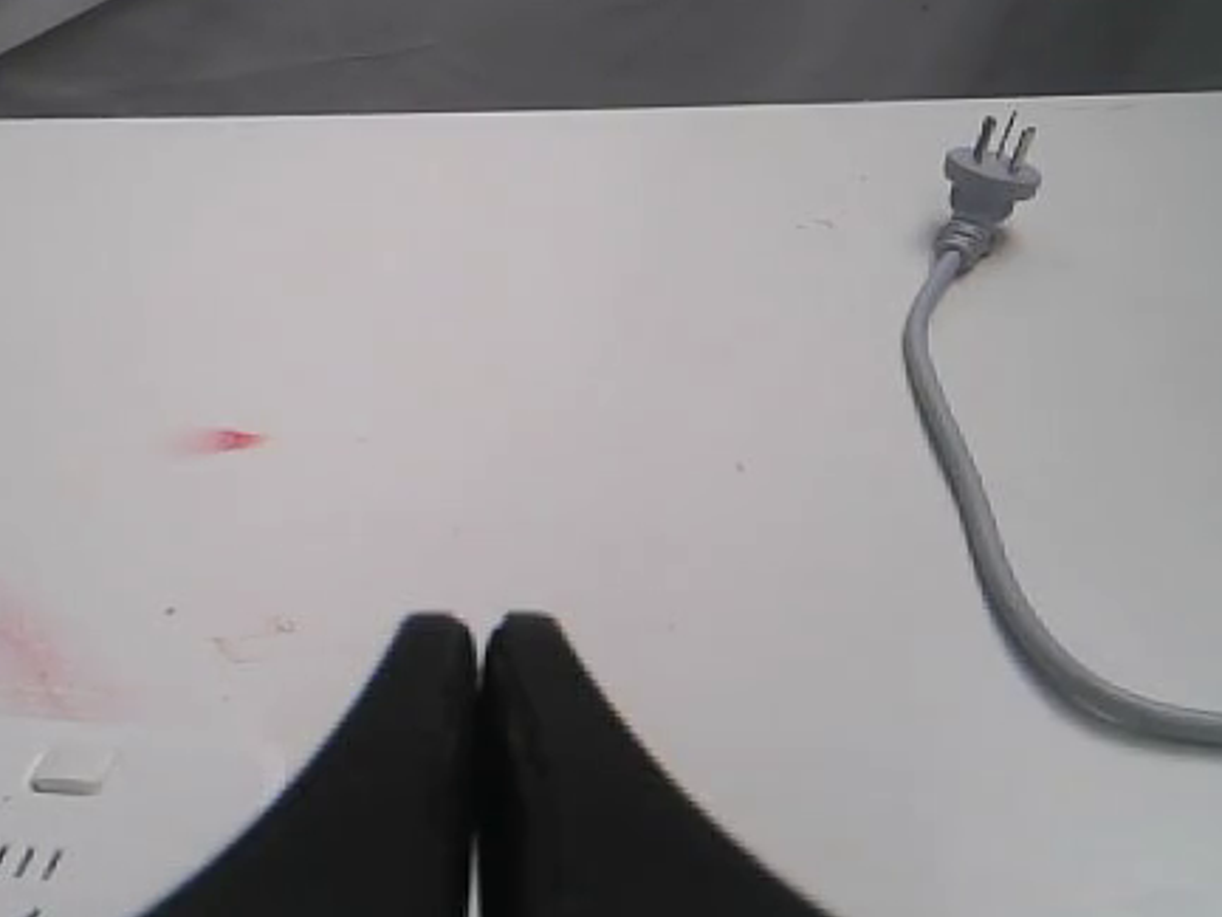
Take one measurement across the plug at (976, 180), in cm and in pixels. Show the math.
Real size ~ 3.0 cm
Opposite edges: (947, 158), (1011, 208)
Size in pixels = sqrt((1011 - 947)**2 + (208 - 158)**2) = 81 px
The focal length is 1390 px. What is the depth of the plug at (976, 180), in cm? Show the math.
Distance from the camera = focal length * real size / size in pixels = 1390 * 3.0 / 81 = 51.5 cm
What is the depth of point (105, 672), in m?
0.38
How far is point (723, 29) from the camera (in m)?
1.19
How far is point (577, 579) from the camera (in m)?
0.39
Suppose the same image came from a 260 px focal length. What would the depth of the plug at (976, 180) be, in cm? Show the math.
Distance from the camera = focal length * real size / size in pixels = 260 * 3.0 / 81 = 9.6 cm
